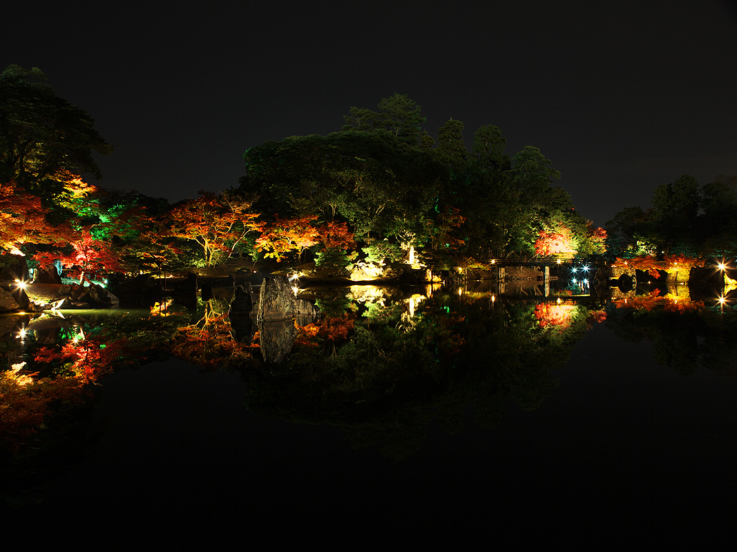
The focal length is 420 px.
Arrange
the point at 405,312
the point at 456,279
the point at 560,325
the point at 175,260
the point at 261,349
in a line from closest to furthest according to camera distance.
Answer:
the point at 261,349
the point at 560,325
the point at 405,312
the point at 175,260
the point at 456,279

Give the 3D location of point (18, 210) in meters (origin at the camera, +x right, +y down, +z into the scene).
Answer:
(-10.04, -1.90, 11.63)

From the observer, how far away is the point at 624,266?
3284 cm

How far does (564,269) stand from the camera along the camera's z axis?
37.2m

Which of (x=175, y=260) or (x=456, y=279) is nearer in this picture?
(x=175, y=260)

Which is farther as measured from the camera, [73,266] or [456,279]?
[456,279]

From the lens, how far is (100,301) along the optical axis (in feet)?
49.6

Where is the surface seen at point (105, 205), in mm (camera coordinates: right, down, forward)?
(-17092, -4598, 26492)

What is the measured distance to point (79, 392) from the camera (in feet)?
16.3

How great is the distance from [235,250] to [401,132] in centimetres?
2023

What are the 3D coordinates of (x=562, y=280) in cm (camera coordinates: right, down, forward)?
(1605, 37, 3542)

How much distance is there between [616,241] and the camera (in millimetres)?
44691

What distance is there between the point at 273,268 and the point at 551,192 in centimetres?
2449

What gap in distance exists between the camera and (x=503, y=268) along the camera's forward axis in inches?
1352

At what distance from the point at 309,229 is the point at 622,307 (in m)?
16.4

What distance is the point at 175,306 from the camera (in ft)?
48.8

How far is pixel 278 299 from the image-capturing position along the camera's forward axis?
34.7 ft

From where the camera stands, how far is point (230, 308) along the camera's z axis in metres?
13.4

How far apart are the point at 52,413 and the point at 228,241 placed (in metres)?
25.0

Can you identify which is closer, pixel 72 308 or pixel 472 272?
pixel 72 308

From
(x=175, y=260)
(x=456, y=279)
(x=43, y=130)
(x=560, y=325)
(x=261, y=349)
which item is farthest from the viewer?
(x=456, y=279)

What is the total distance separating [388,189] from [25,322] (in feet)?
65.6

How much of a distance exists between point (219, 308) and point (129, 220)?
1217 centimetres
